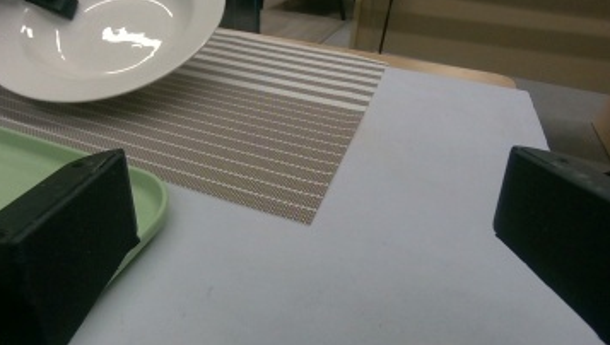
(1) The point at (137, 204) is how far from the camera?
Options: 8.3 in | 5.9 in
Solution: 8.3 in
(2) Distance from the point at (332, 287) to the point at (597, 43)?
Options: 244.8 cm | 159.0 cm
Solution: 159.0 cm
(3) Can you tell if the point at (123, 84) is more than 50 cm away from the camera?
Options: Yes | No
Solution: No
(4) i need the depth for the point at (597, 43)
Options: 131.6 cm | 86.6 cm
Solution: 131.6 cm
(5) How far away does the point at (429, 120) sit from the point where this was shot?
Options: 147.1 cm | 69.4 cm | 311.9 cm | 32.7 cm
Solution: 32.7 cm
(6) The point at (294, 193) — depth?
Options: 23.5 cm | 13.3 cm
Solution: 23.5 cm
